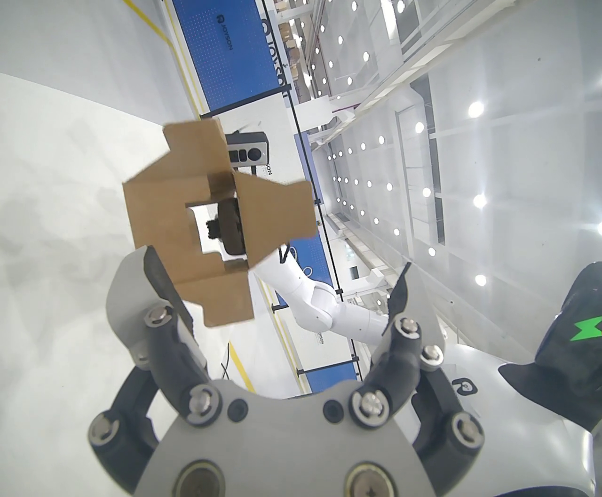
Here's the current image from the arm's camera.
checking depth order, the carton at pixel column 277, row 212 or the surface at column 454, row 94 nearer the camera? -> The carton at pixel column 277, row 212
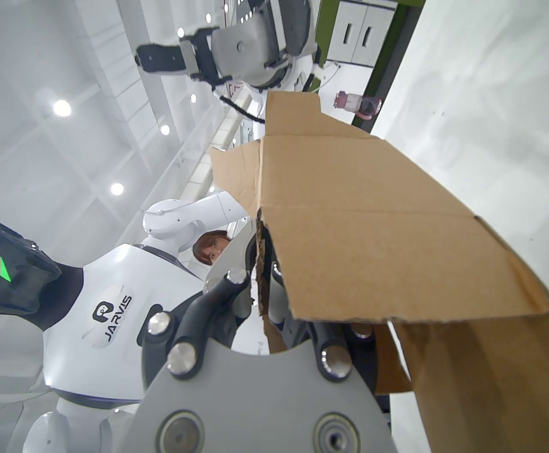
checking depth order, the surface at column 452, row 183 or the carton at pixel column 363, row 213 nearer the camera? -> The carton at pixel column 363, row 213
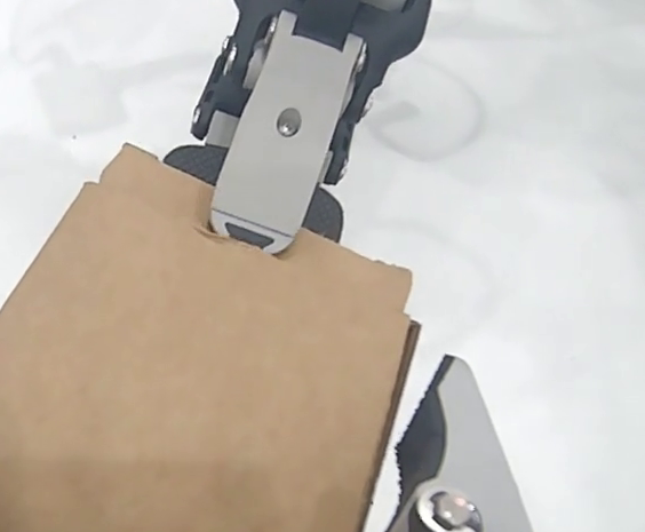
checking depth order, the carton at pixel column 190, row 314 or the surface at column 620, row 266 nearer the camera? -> The carton at pixel column 190, row 314
